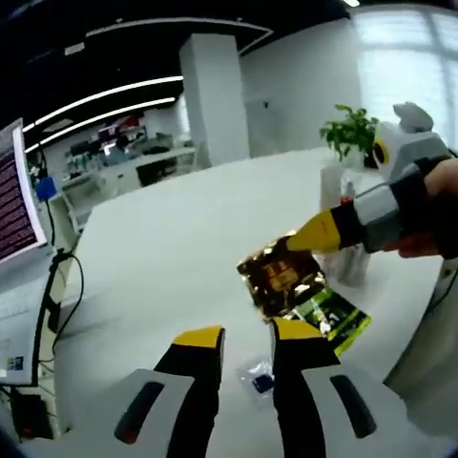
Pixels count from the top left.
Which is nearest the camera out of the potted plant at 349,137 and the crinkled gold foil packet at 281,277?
crinkled gold foil packet
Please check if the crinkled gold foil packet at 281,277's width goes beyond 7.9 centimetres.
nope
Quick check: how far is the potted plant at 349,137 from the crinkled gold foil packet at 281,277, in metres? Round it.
0.97
